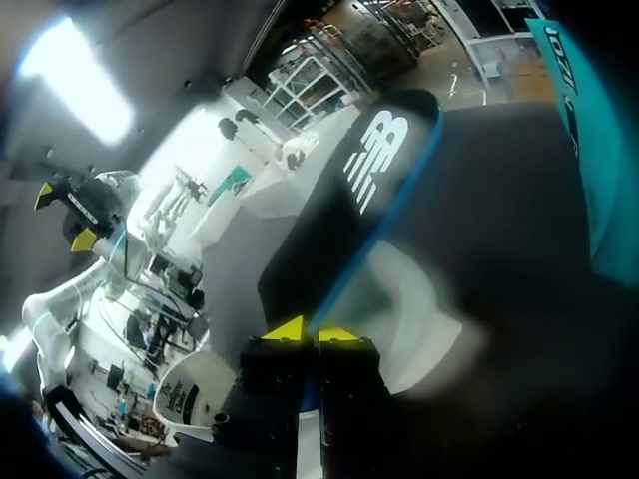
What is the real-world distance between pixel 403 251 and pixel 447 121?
0.286m

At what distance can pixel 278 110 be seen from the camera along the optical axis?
424.8 cm

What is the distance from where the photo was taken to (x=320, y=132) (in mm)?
527

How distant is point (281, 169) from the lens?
0.676 metres

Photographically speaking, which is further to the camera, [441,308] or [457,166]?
[457,166]

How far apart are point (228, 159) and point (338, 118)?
14.484 ft

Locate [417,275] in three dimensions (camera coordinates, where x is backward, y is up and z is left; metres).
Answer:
(-0.193, -0.036, -0.106)

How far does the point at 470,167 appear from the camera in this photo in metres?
0.206

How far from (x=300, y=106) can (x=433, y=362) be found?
477.1 centimetres

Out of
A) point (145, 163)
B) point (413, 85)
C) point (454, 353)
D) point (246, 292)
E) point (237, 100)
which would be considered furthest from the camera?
point (237, 100)

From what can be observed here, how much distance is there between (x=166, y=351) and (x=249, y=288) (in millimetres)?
2803

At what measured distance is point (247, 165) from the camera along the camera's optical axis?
4.331 metres

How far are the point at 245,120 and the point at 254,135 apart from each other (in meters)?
0.442

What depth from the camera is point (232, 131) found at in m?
3.924

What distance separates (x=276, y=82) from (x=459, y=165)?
168.97 inches

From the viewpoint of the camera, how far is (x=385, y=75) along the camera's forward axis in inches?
131.12

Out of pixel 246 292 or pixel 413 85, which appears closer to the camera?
pixel 246 292

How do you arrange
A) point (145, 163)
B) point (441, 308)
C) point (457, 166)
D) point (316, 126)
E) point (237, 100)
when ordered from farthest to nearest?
1. point (237, 100)
2. point (145, 163)
3. point (316, 126)
4. point (457, 166)
5. point (441, 308)

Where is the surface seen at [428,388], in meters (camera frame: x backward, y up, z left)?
(-0.119, -0.119, -0.093)

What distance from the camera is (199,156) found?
378.6 cm

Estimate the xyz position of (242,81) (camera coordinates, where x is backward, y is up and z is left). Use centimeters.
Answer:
(-386.1, 390.6, 173.1)

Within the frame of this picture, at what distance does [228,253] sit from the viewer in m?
0.767

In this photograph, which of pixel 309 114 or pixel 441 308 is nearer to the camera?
pixel 441 308
